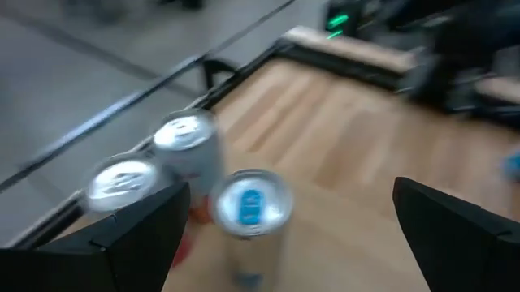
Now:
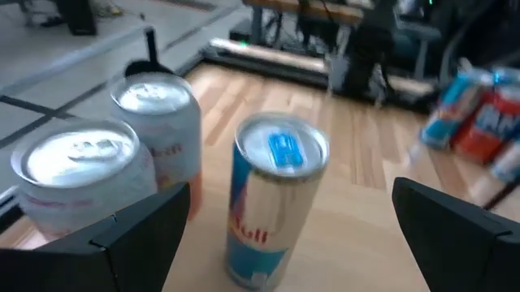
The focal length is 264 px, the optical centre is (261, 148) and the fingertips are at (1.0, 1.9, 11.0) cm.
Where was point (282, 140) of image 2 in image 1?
[253, 199]
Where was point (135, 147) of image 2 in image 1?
[155, 179]
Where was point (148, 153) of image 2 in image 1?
[169, 180]
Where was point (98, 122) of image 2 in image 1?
[137, 157]
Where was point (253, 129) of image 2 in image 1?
[236, 183]
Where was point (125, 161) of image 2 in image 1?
[145, 191]
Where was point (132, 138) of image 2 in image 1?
[155, 172]
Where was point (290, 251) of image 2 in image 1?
[270, 273]
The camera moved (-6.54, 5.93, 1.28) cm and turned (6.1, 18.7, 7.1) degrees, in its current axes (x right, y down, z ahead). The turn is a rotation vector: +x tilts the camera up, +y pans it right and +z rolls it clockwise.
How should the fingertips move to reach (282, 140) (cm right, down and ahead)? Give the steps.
Match in image 1: (253, 199)
Lens distortion: small
With the camera's turn undone = (253, 199) rotated by (-6.1, -18.7, -7.1) degrees = (170, 240)
Parallax in x = 170 - 282 = -112 px
Pixels from centre = 170 - 261 = -91 px
Depth = (focal length * move right - pixels from centre * move ahead) / parallax = (264 * (-6.54) - (-91) * 1.28) / (-112) = (-1726.56 - (-116.48)) / (-112) = -1610.08 / (-112) = 14.4 cm
Right of the camera = (x - centre x) * depth / focal length = (282 - 261) * 14.4 / 264 = 1.1 cm
Down from the camera = (y - centre y) * depth / focal length = (140 - 148) * 14.4 / 264 = -0.4 cm
Offset = (right, down, depth) - fingertips = (1.1, -0.4, 14.4) - (1.0, 1.9, 11.0) = (0.1, -2.3, 3.4) cm
Is that point where the fingertips would close? no
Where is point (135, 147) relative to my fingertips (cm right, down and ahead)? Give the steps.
Match in image 1: (155, 179)
Lens distortion: small
With the camera's turn undone = (155, 179) rotated by (-6.1, -18.7, -7.1) degrees = (39, 241)
Parallax in x = 39 - 135 = -96 px
Pixels from centre = 39 - 261 = -222 px
Depth = (focal length * move right - pixels from centre * move ahead) / parallax = (264 * (-6.54) - (-222) * 1.28) / (-96) = (-1726.56 - (-284.16)) / (-96) = -1442.4 / (-96) = 15.0 cm
Right of the camera = (x - centre x) * depth / focal length = (135 - 261) * 15.0 / 264 = -7.2 cm
Down from the camera = (y - centre y) * depth / focal length = (147 - 148) * 15.0 / 264 = -0.1 cm
Offset = (right, down, depth) - fingertips = (-7.2, -0.1, 15.0) - (1.0, 1.9, 11.0) = (-8.2, -2.0, 4.0) cm
Is that point where the fingertips would close? no
